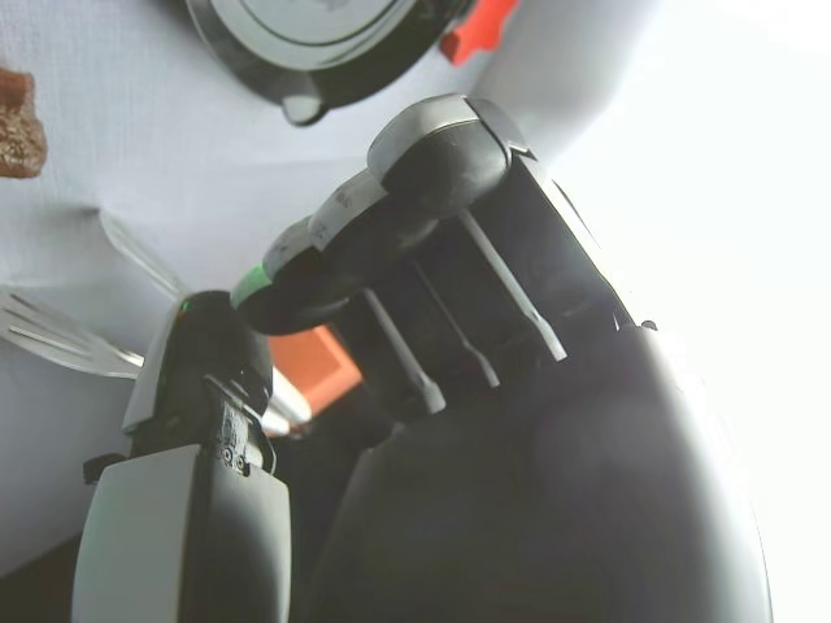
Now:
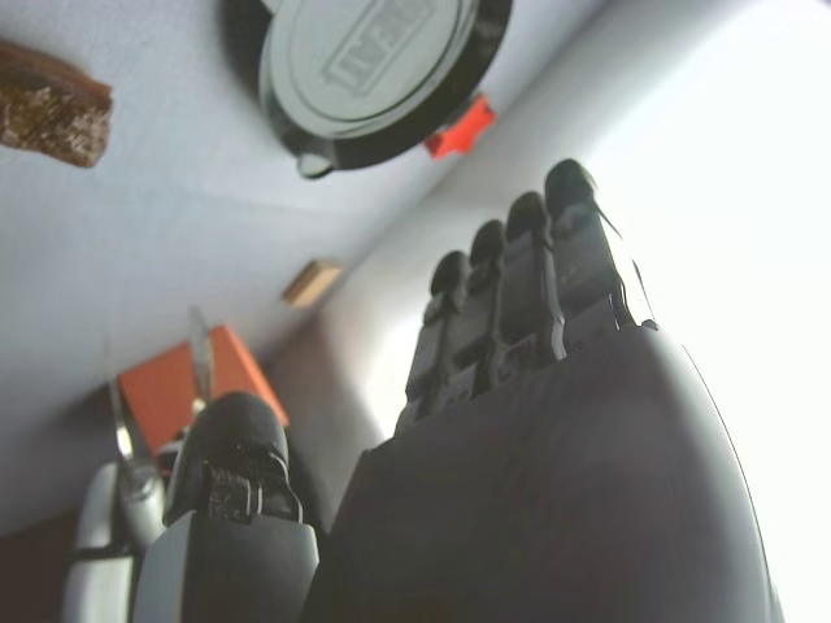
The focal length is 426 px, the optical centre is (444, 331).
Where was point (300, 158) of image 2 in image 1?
[283, 105]
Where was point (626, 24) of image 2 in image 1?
out of view
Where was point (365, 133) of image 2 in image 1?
[358, 53]
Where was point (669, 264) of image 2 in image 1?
[772, 145]
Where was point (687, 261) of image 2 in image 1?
[798, 138]
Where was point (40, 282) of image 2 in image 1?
[68, 293]
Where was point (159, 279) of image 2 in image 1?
[186, 266]
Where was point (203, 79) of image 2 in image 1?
[139, 36]
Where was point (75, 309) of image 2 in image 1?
[115, 310]
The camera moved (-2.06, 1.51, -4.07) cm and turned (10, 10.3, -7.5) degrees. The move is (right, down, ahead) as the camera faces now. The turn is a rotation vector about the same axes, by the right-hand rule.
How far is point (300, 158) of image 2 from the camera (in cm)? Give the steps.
In image 1: (283, 105)
Lens distortion: small
With the camera's turn undone = (283, 105) rotated by (-10, -10.3, 7.5) degrees = (233, 156)
Shift in x = 233 - 300 = -67 px
Pixels from centre = 233 - 444 = -211 px
Depth = (focal length * move right - pixels from centre * move ahead) / shift = (426 * (-2.06) - (-211) * (-4.07)) / (-67) = (-877.56 - 858.77) / (-67) = -1736.33 / (-67) = 25.9 cm
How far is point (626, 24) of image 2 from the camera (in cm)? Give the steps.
In image 1: out of view, so can't triangulate
Estimated depth ~ 36.7 cm
